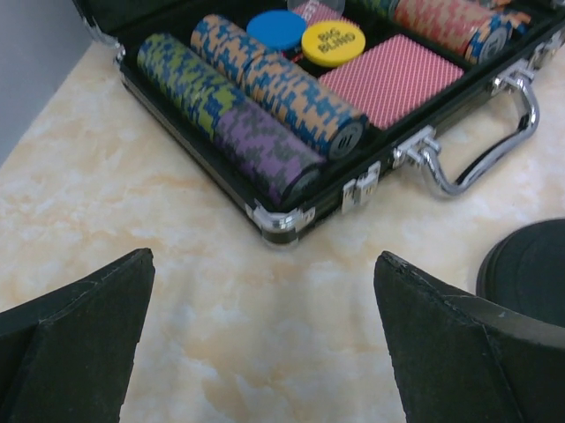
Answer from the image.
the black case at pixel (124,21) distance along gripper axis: 22.0cm
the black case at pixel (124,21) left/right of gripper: Left
